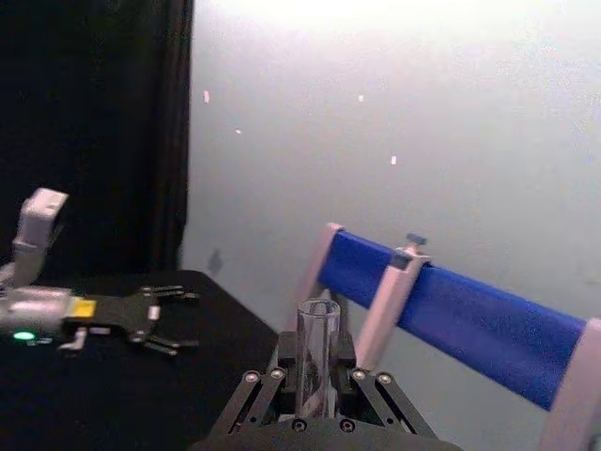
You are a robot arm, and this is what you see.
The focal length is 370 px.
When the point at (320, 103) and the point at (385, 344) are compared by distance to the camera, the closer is the point at (385, 344).
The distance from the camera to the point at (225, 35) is 86cm.
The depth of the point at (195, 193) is 102cm.
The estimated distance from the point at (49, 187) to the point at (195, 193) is 35cm.
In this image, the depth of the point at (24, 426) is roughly 42cm.
